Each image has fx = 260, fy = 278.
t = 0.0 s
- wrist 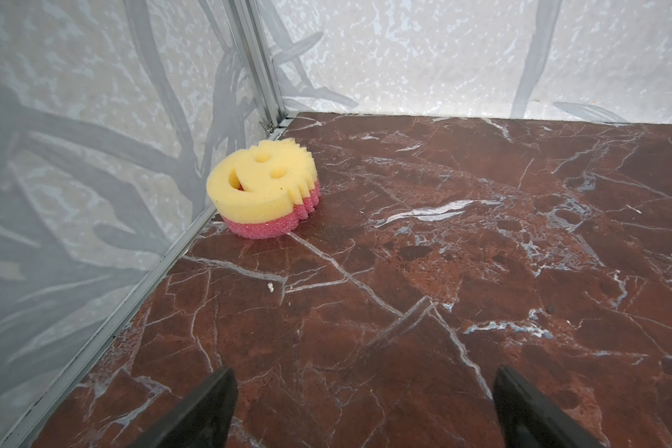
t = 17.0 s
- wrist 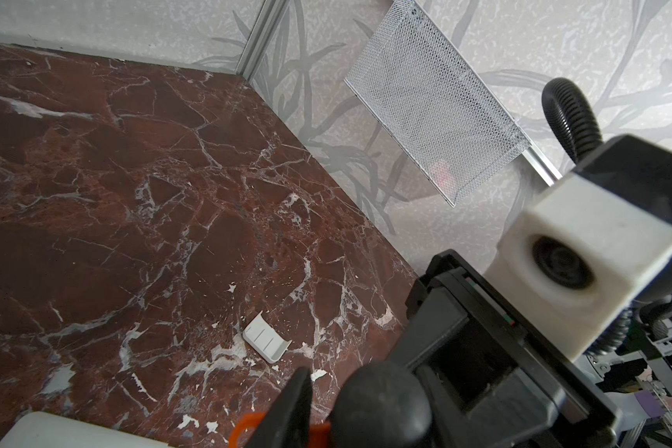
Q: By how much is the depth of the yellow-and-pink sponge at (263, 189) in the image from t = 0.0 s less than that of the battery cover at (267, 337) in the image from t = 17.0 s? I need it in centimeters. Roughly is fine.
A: 10 centimeters
